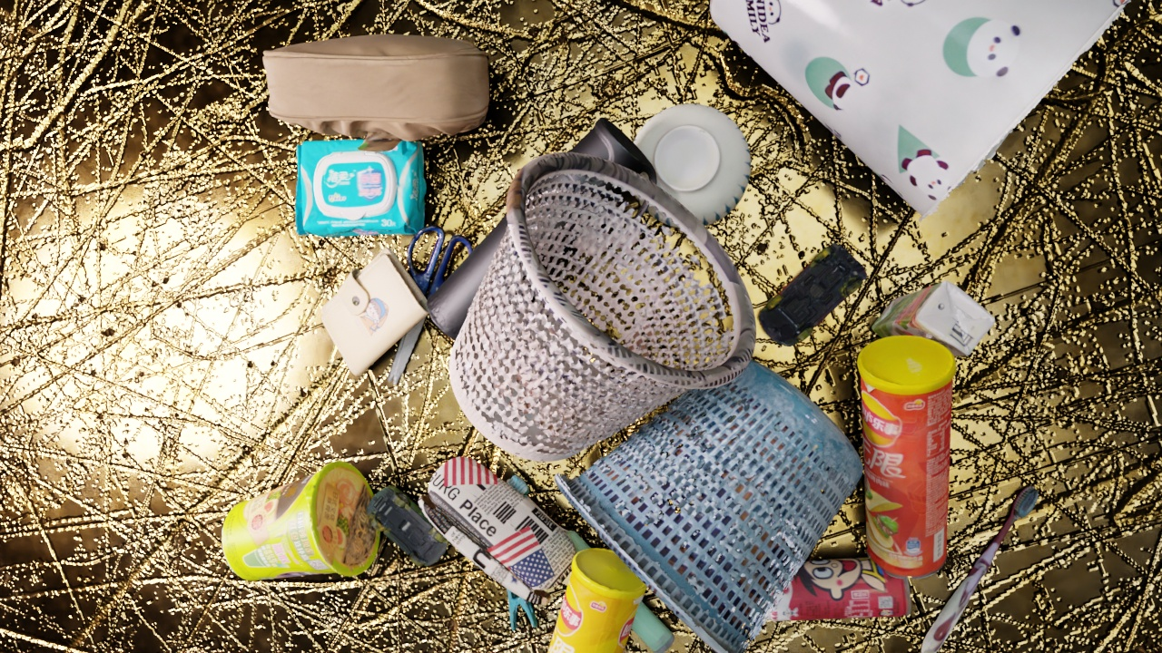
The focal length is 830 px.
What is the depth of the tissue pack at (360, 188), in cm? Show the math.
Endpoints: (296, 188), (426, 188)
Actual size ≈ 13.0 cm
Size in the image = 426 - 296 = 130 px
Distance = focal length * actual size / size in the image = 830 * 13.0 / 130 = 83.0 cm
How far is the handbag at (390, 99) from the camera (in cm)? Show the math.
Endpoints: (267, 89), (489, 89)
Actual size ≈ 20.7 cm
Size in the image = 489 - 267 = 222 px
Distance = focal length * actual size / size in the image = 830 * 20.7 / 222 = 77.4 cm
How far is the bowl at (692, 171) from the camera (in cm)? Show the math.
Endpoints: (647, 120), (739, 200)
Actual size ≈ 11.3 cm
Size in the image = sqrt((739 - 647)^2 + (200 - 120)^2) = 122 px
Distance = focal length * actual size / size in the image = 830 * 11.3 / 122 = 76.9 cm
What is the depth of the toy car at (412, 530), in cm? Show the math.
Endpoints: (374, 494), (439, 559)
Actual size ≈ 9.3 cm
Size in the image = sqrt((439 - 374)^2 + (559 - 494)^2) = 92 px
Distance = focal length * actual size / size in the image = 830 * 9.3 / 92 = 83.9 cm
